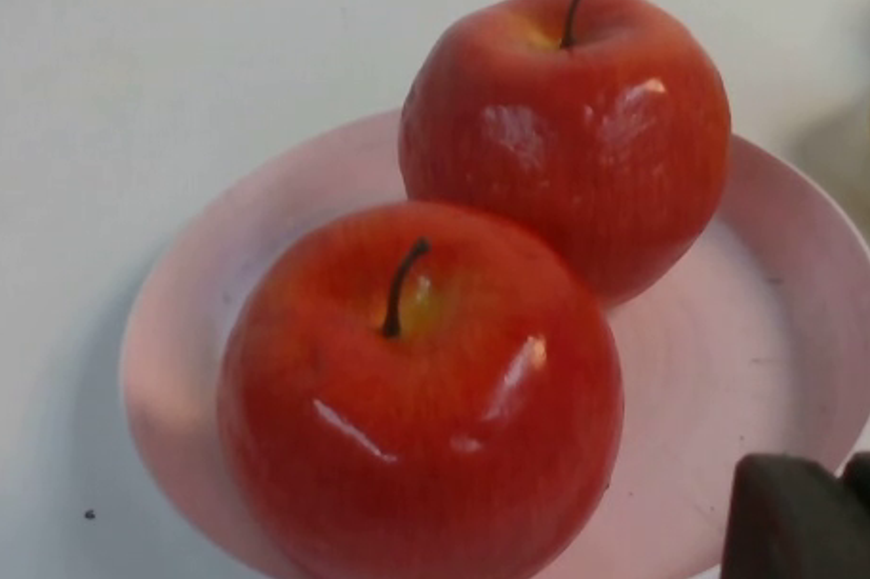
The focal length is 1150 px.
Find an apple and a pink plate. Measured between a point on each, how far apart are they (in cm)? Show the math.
Apple: at (421, 395), depth: about 20.7 cm
Pink plate: at (752, 349), depth: about 29.0 cm
Offset across the image: about 8.6 cm
Depth offset = 29.0 - 20.7 = 8.3 cm
Straight-line distance = sqrt(offset across the image^2 + depth offset^2) = sqrt(8.6^2 + 8.3^2) = 12.0 cm
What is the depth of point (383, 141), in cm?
35.5
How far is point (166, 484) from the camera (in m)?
0.268
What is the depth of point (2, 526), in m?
0.284
